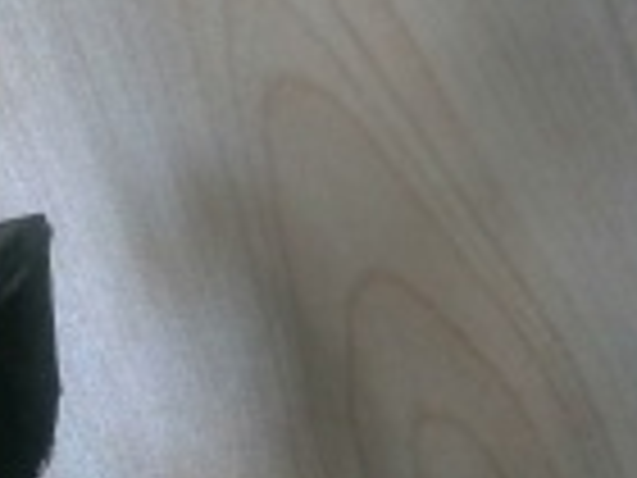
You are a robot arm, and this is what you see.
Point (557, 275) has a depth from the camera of 14 cm.
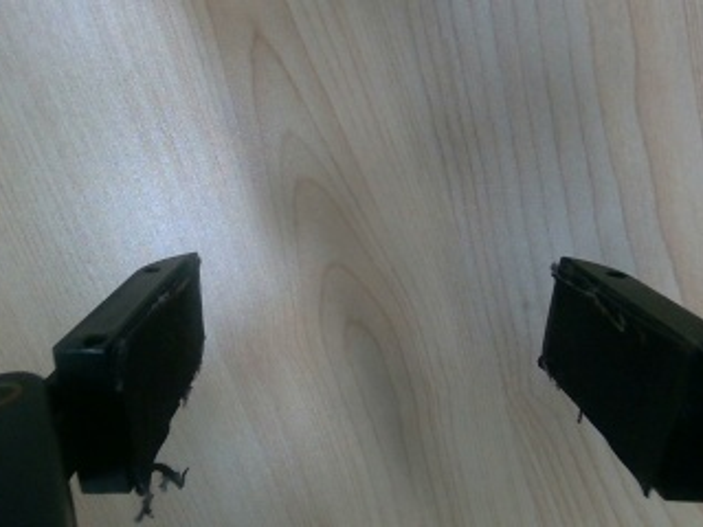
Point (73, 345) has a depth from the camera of 6 cm.
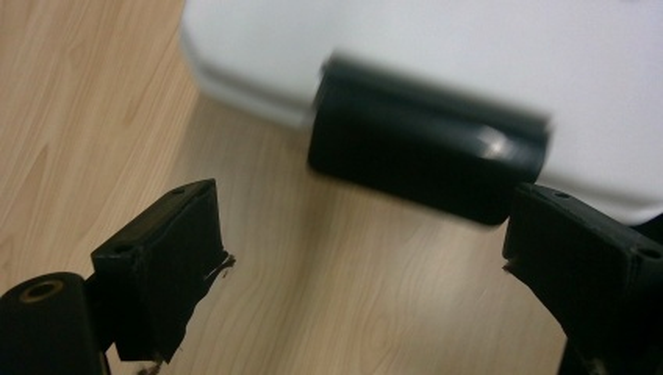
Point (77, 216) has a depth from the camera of 25 cm.
